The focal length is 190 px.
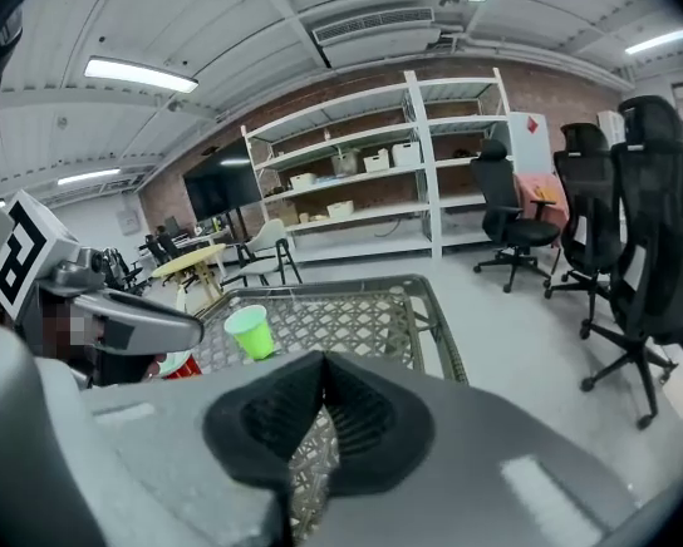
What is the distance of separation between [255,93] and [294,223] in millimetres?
2412

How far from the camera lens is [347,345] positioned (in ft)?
1.06

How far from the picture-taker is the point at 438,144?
1970mm

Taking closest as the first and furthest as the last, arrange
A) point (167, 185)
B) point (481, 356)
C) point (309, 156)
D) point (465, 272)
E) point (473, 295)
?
point (481, 356) → point (473, 295) → point (465, 272) → point (309, 156) → point (167, 185)

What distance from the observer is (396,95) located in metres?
1.53

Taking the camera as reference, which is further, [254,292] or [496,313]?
[496,313]

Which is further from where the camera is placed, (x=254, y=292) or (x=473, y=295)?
(x=473, y=295)

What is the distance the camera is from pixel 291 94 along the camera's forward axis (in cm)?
199.1

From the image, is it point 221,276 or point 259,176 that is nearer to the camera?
point 259,176

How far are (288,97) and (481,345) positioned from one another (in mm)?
3500

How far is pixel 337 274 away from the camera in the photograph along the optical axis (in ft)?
7.16

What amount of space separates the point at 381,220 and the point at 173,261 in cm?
246.3

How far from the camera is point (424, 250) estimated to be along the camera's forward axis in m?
2.28

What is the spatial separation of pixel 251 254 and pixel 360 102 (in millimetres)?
2019

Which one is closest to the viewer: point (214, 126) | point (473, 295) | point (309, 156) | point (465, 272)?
point (473, 295)

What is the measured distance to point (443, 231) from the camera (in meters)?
2.26

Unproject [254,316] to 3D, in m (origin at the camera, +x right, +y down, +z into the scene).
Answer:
(-0.151, 0.078, 0.308)

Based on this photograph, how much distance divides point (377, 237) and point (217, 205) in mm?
2136

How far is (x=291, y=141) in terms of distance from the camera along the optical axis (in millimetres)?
2307

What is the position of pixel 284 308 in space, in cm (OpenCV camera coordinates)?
(-14.6, 9.0, 47.2)

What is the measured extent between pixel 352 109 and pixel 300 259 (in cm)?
199.1

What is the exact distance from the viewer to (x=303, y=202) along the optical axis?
2.68 m

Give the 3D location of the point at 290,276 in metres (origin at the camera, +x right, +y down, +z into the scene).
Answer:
(-0.646, 0.045, 2.360)
